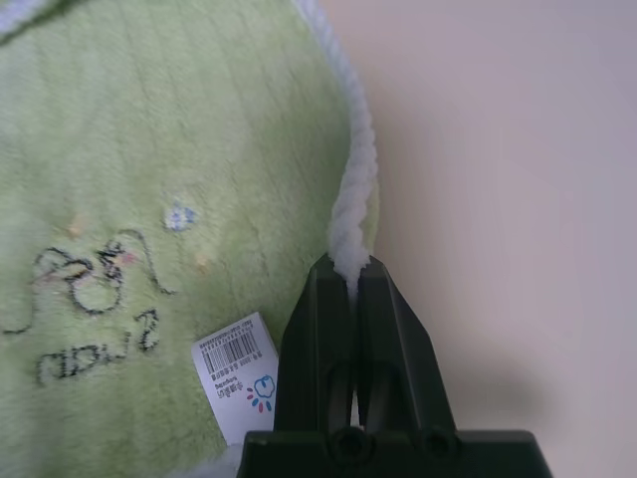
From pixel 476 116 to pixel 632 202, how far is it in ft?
0.22

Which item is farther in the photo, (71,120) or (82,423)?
(71,120)

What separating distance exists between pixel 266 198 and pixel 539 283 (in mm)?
103

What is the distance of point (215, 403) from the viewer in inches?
4.82

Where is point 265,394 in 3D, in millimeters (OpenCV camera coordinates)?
(-16, 51, 127)

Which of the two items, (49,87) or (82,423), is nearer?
(82,423)

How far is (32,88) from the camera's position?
172 millimetres

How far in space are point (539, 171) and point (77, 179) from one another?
18.0cm

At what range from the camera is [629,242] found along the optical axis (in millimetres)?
141

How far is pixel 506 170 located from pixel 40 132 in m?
0.19

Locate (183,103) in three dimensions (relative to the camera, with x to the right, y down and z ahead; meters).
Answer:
(-0.052, -0.054, 0.156)

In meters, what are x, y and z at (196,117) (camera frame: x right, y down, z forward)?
(-0.046, -0.048, 0.154)

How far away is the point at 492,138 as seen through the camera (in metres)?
0.15

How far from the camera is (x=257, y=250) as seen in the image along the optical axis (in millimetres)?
135

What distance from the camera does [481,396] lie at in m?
0.13

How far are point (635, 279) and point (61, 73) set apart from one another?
24.8cm

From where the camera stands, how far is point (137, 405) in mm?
121

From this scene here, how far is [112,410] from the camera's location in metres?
0.12

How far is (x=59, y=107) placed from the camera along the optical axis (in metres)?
0.17

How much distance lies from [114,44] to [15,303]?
0.397 ft
